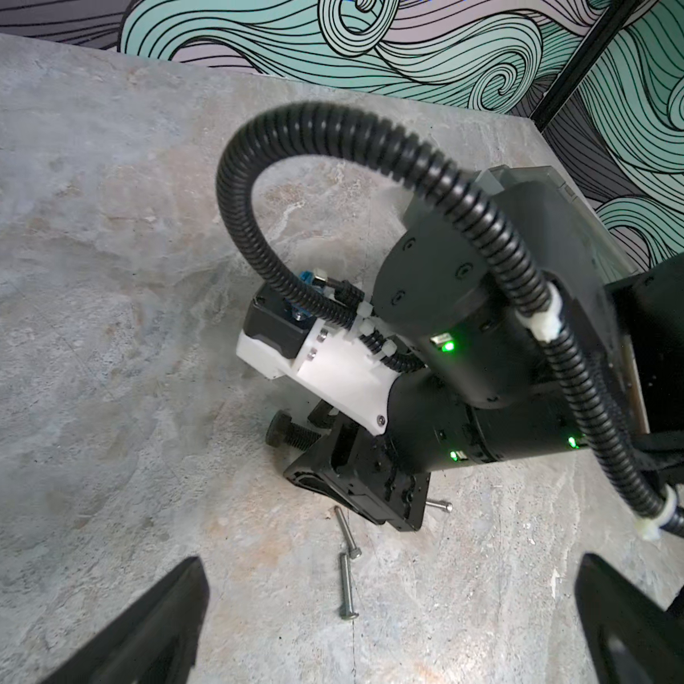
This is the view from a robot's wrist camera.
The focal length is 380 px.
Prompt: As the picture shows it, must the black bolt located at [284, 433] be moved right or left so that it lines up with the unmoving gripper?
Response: right

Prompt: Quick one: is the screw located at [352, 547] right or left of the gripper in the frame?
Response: left

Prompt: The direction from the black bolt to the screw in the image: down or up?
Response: down

